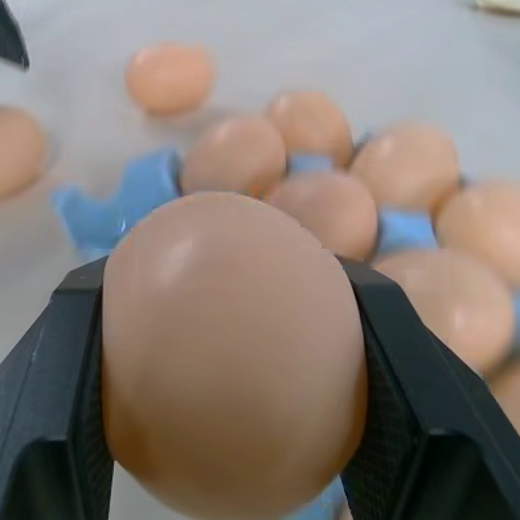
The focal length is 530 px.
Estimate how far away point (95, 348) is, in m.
0.068
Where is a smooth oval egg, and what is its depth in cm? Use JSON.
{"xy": [240, 154], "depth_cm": 20.5}
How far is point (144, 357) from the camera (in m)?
0.064
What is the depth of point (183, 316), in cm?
6.4
